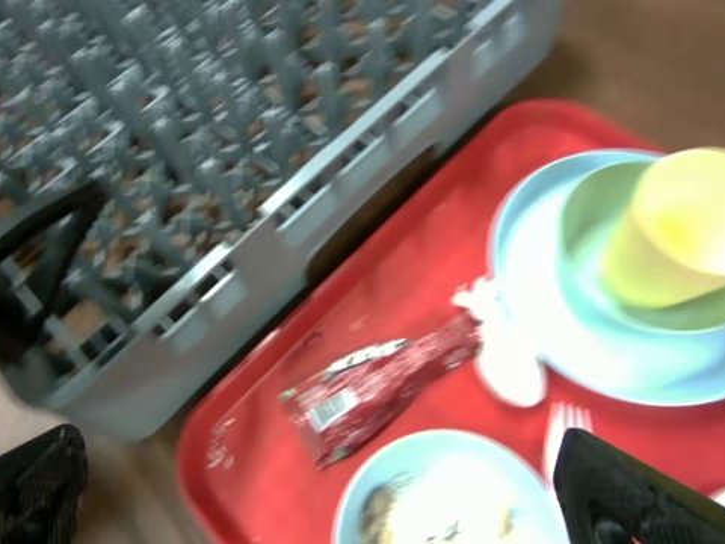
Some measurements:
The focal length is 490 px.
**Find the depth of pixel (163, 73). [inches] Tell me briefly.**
17.1 in or so.

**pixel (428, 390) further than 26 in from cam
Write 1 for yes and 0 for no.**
0

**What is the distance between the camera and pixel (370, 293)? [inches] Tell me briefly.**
Depth: 14.1 in.

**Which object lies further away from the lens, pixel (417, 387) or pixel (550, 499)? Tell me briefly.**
Probably pixel (417, 387).

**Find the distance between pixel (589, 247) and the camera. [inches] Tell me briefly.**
The depth is 13.9 in.

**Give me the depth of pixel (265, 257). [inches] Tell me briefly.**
I'd estimate 11.8 in.

